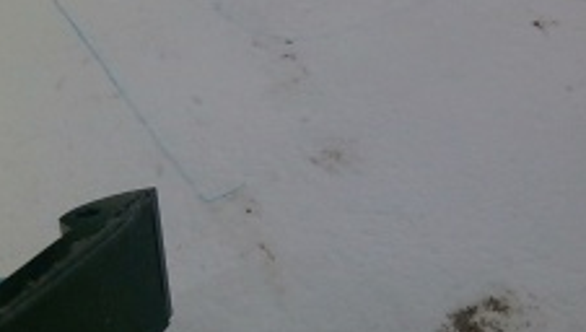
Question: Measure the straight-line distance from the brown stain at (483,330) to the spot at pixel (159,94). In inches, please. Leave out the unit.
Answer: 5

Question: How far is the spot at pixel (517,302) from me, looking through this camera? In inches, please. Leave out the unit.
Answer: 6

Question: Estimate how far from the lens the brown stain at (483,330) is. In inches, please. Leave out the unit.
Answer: 6

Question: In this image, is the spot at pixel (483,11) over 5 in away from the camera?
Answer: yep

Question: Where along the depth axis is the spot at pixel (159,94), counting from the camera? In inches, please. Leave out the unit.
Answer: 8

